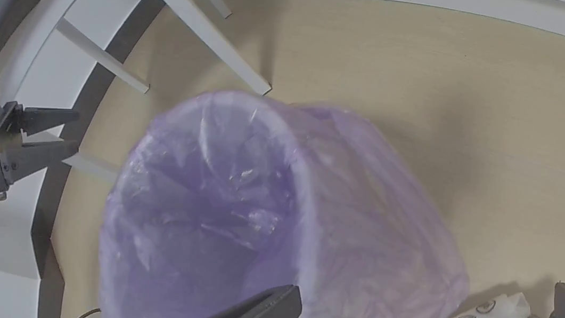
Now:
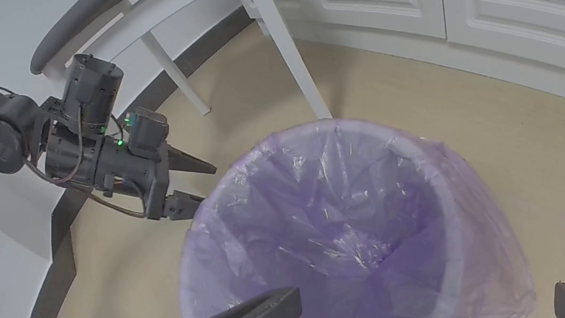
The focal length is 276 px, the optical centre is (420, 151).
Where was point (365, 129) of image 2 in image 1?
[231, 102]
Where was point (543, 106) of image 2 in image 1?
[490, 34]
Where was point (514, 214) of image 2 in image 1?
[456, 160]
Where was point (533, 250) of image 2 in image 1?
[477, 199]
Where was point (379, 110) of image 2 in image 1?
[310, 58]
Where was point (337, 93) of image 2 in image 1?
[267, 46]
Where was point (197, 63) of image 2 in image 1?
[133, 39]
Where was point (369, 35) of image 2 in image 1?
out of view
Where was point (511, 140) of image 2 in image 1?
[453, 76]
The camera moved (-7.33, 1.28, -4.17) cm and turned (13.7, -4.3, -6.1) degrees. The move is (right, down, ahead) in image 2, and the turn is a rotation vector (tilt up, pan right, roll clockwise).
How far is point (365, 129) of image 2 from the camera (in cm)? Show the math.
Same point in image 1: (231, 102)
Lens distortion: too large to triangulate
Depth ≈ 22.9 cm
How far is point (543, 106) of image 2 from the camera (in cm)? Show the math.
Same point in image 1: (490, 34)
Lens distortion: too large to triangulate
Depth ≈ 53.3 cm
